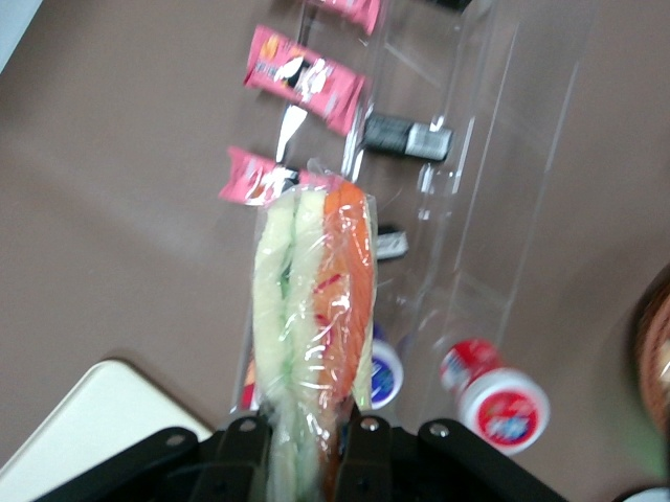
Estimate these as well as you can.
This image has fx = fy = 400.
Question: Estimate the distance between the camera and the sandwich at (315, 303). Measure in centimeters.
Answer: The estimated depth of the sandwich at (315, 303) from the camera is 14.1 centimeters.

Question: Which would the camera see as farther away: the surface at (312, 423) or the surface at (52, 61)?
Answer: Looking at the surface at (312, 423) and the surface at (52, 61), the one further back is the surface at (52, 61).

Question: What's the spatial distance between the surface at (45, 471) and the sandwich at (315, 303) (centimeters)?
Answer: Measured in 3D, the distance from the surface at (45, 471) to the sandwich at (315, 303) is 60.9 centimeters.

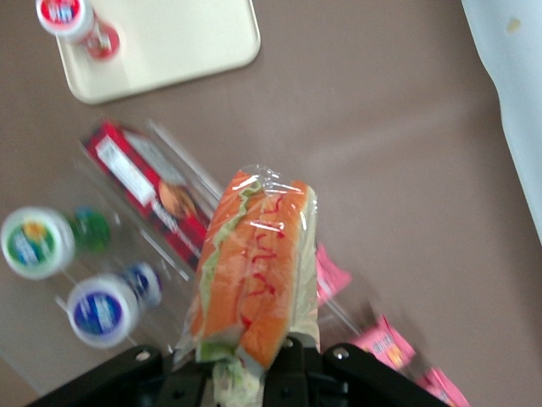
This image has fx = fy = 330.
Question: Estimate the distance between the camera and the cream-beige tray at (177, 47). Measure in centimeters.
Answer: The estimated depth of the cream-beige tray at (177, 47) from the camera is 43.7 centimeters.

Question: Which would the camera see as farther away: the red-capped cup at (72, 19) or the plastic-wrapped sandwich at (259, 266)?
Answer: Looking at the red-capped cup at (72, 19) and the plastic-wrapped sandwich at (259, 266), the one further back is the red-capped cup.

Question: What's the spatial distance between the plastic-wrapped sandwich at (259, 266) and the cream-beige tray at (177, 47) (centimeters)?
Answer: Measured in 3D, the distance from the plastic-wrapped sandwich at (259, 266) to the cream-beige tray at (177, 47) is 41.8 centimeters.

